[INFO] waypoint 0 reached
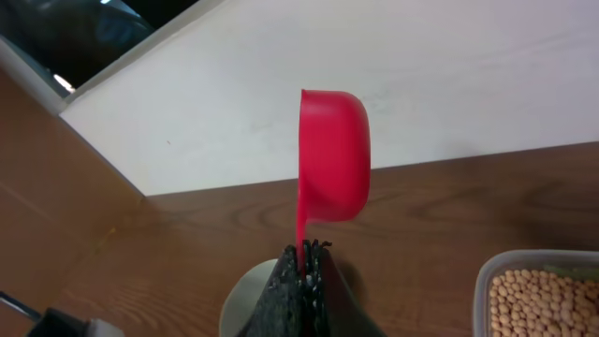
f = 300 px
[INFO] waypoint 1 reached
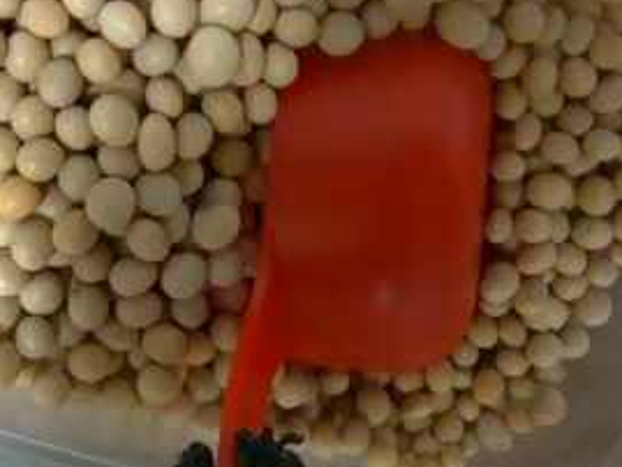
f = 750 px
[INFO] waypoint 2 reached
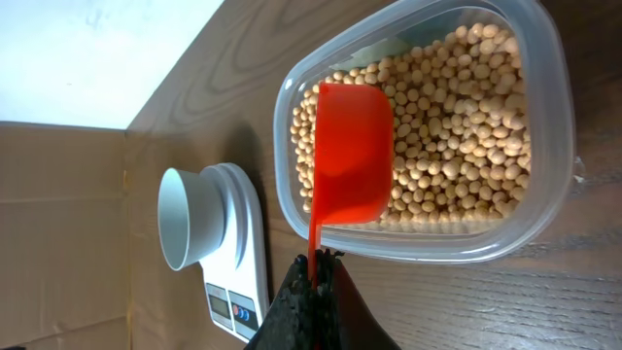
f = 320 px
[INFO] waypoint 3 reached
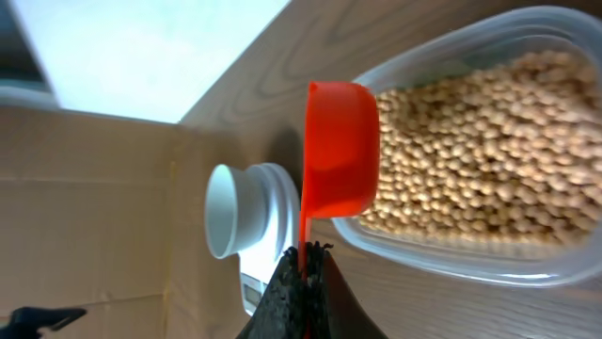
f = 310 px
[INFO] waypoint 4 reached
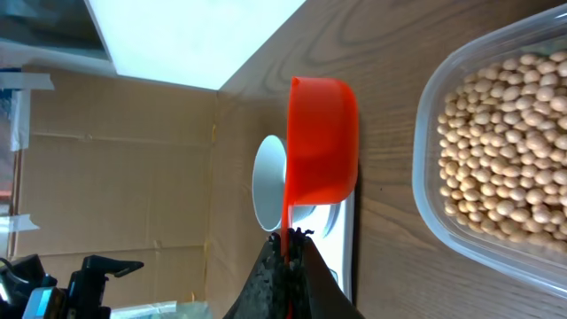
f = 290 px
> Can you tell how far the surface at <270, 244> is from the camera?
9.1 centimeters.
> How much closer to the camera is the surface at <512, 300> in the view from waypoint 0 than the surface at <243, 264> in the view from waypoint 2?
11.1 centimeters.
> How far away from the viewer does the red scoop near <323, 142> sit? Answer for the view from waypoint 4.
10.1 centimeters.
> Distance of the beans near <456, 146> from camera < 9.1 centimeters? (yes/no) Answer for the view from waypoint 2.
No.
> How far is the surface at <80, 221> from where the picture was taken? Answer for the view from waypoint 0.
89.0 centimeters.
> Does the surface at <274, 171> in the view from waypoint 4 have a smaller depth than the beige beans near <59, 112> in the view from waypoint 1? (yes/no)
No.
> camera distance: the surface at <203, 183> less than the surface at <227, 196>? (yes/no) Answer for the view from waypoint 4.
No.
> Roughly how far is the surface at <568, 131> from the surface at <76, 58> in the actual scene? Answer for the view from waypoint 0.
104.5 centimeters.
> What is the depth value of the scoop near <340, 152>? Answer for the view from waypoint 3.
10.3 centimeters.
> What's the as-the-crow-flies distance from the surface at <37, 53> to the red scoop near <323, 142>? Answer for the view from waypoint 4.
116.1 centimeters.
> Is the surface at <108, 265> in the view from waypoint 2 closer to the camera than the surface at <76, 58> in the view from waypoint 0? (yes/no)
No.
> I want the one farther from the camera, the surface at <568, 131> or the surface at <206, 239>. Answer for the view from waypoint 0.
The surface at <206, 239>.
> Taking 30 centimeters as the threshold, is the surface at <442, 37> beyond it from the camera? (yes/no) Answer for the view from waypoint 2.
No.
